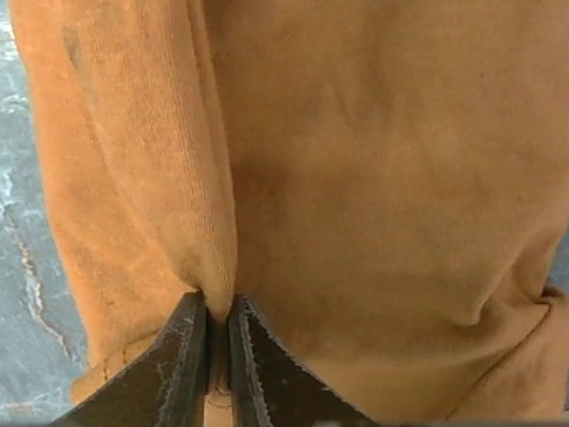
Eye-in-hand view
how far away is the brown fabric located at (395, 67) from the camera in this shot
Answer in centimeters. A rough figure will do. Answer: 13 cm
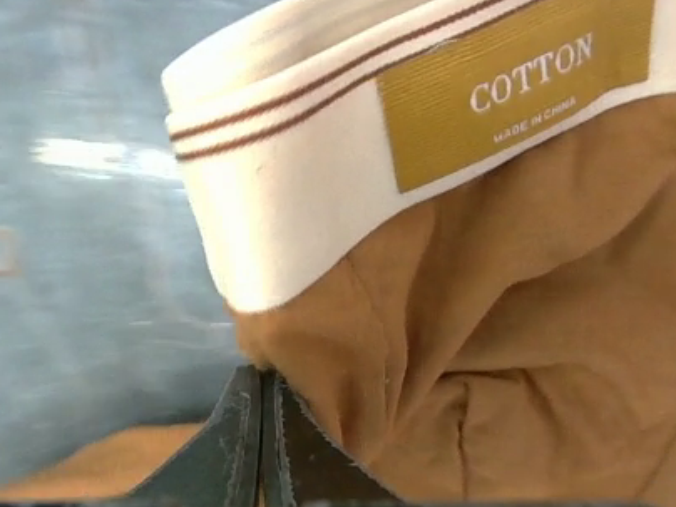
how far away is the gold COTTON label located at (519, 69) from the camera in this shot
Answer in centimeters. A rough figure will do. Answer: 13 cm
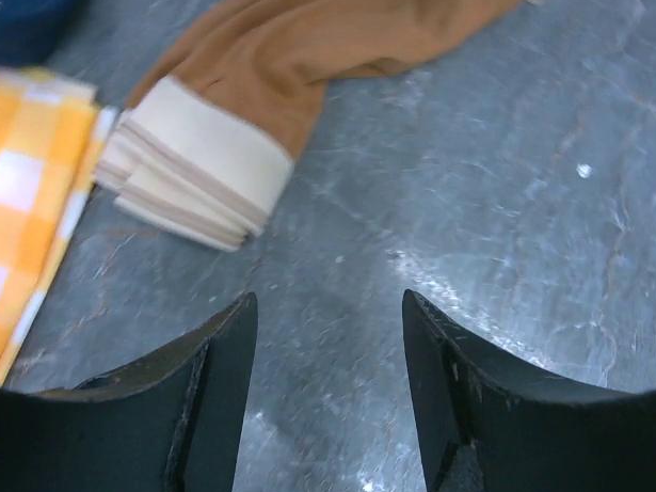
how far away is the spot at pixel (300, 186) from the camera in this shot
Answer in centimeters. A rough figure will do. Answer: 21 cm
